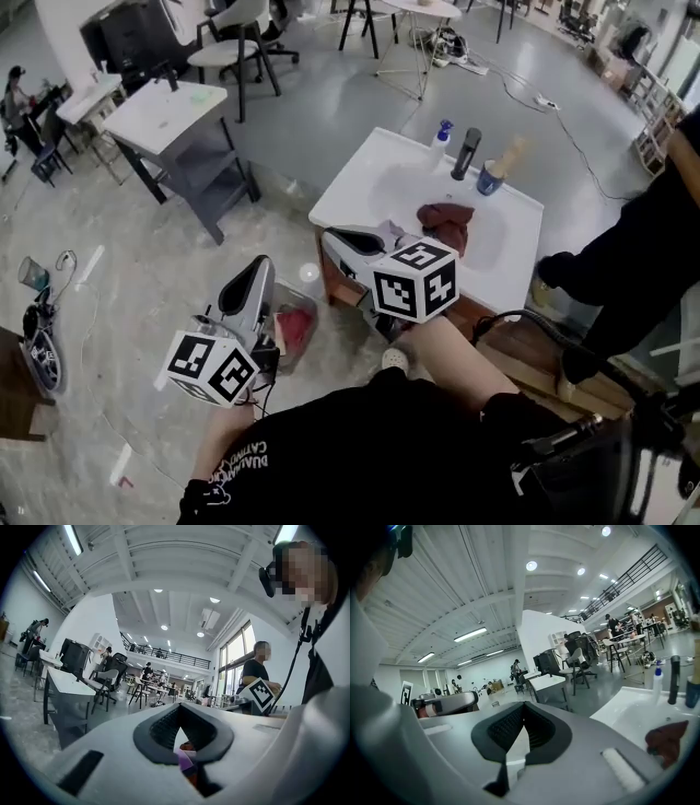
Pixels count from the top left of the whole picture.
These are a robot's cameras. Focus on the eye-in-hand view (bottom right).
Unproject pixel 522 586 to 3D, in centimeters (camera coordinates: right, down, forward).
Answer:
(-4.6, -154.6, 137.0)

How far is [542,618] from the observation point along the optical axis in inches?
158.11

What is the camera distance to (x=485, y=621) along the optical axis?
8.035 ft

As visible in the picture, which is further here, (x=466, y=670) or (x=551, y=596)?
(x=551, y=596)

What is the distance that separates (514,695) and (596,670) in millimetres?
3169

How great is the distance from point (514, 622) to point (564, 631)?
8.572 ft

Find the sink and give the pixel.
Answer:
[624, 714]

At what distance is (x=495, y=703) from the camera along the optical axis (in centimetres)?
227.2

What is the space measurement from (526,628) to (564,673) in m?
2.941

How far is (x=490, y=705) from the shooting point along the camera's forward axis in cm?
285.6

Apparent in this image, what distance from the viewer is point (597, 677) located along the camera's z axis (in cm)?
151.3

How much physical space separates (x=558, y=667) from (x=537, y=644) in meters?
1.592

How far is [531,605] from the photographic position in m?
6.408

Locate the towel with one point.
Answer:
[667,740]

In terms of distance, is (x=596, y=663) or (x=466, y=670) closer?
(x=596, y=663)

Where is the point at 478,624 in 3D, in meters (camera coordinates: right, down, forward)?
(-1.572, -1.242, 2.487)

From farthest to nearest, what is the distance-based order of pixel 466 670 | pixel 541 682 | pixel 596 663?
pixel 466 670, pixel 596 663, pixel 541 682

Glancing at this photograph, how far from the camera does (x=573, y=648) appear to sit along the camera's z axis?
1.644 metres

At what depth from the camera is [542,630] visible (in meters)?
3.900
